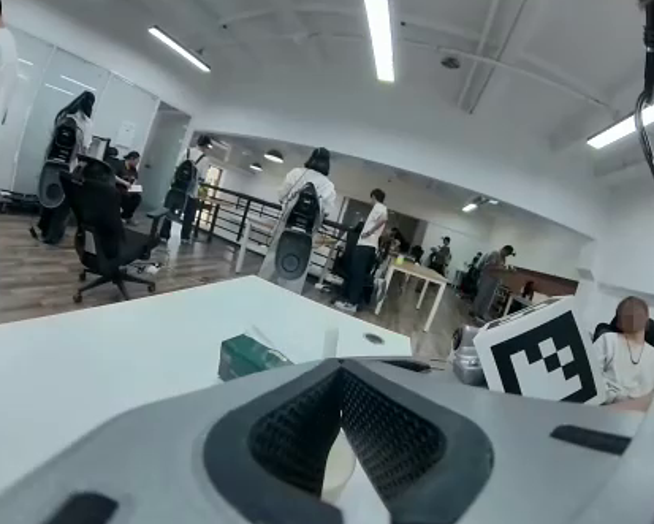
> what's the real distance the box at (252,355) to point (144,170)
Give it in metres.
It comes to 6.26 m.
> How far into the scene is the box at (252,355), counting from the camera, in metres?
Depth: 0.33 m.
> Camera-to-point (529,105) range, in metres?
Approximately 2.29 m.
> How far is point (127,184) from where the picture was taken, in metres?
I'd say 2.96 m.
> Camera-to-point (485,151) range, in metres?
About 3.00 m.
> Distance of point (358,280) from the lens, in metres?
3.26 m.
> How far is point (144,170) from where the picture was taken, in metres?
4.53 m or so.
